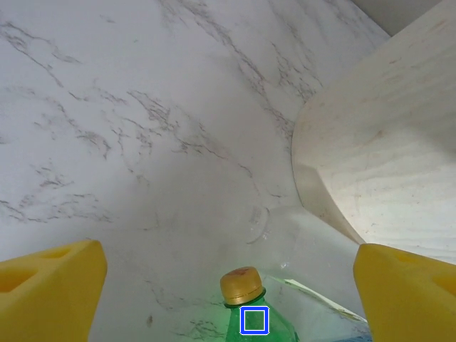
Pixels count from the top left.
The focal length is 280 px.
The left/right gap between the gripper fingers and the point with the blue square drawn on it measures 17 millimetres right.
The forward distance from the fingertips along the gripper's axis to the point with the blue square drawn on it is 49 millimetres.
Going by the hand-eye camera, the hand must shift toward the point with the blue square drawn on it down.
